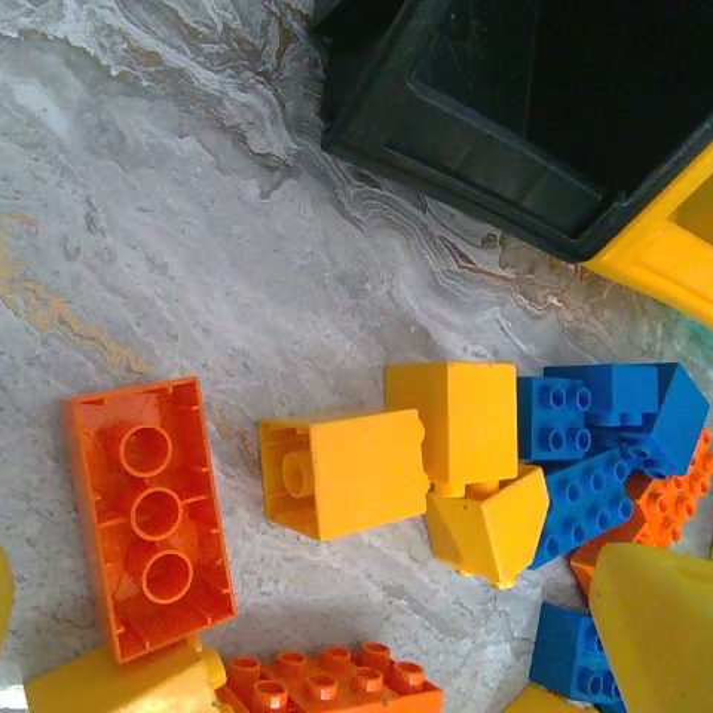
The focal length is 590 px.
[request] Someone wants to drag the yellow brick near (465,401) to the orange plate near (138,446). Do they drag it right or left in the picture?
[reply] left
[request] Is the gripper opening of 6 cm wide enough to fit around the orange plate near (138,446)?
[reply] yes
